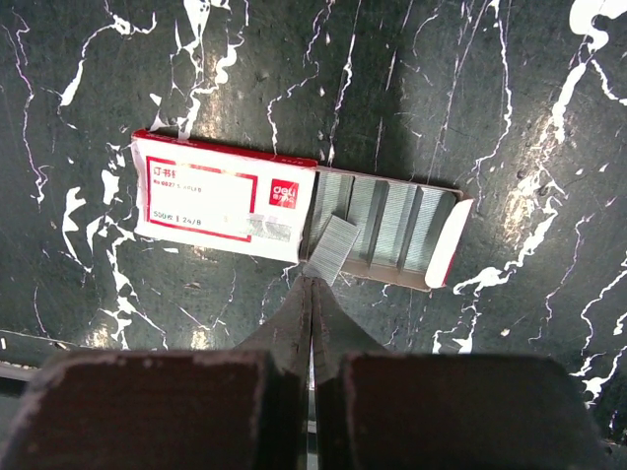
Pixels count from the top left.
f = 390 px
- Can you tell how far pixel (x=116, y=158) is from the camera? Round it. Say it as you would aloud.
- Fifteen centimetres.
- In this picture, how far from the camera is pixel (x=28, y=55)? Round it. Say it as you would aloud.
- Fourteen centimetres.
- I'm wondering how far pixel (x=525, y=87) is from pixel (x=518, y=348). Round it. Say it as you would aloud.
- Eleven centimetres.
